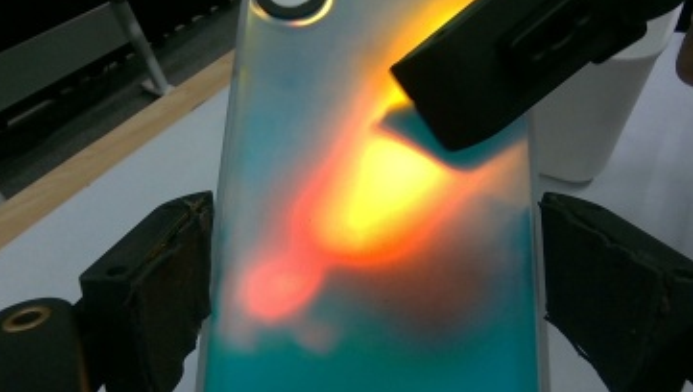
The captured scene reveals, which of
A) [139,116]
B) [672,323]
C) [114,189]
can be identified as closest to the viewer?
[672,323]

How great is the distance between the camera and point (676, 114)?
0.317 metres

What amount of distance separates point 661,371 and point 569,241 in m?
0.025

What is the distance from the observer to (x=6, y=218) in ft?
1.215

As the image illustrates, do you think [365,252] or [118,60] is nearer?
[365,252]

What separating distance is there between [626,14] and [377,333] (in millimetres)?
81

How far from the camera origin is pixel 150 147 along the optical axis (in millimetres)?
385

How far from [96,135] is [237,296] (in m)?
1.851

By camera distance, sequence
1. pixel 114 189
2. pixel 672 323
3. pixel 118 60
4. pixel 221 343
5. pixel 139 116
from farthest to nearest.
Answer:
pixel 118 60 → pixel 139 116 → pixel 114 189 → pixel 221 343 → pixel 672 323

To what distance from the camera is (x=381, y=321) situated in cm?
8.5

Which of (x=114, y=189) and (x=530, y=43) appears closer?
(x=530, y=43)

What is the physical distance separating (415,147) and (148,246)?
0.057 m

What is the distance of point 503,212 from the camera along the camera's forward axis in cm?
8.6

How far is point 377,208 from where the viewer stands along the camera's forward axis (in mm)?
89

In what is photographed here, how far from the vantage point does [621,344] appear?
71 mm

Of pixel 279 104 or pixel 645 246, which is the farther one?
pixel 279 104

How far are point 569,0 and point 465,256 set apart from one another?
1.95 inches

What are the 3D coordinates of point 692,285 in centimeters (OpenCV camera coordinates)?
(5.2, 1.3, 6.3)

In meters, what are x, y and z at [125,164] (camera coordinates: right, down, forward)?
(-0.199, -0.029, 0.371)

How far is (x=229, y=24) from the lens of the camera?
2.245 metres

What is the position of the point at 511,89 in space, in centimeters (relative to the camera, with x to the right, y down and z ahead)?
(2.9, -1.9, 7.4)

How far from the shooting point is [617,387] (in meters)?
0.072

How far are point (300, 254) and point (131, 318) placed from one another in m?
0.035
